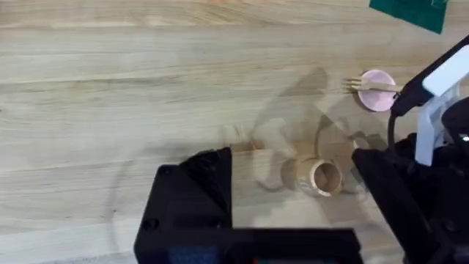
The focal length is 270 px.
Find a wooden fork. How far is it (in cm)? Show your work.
Location: (357, 83)
Edge pixels: (344, 83), (397, 85)
Size in pixels = √((397 − 344)² + (85 − 83)²) = 53 px
Real size ≈ 9.8 cm
Depth = focal length × real size ÷ size in pixels = 270 × 9.8 ÷ 53 = 49.9 cm
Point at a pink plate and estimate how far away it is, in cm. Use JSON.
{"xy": [377, 100], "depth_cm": 49.6}
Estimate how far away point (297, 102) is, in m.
0.48
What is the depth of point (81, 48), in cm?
44.1
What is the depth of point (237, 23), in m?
0.48
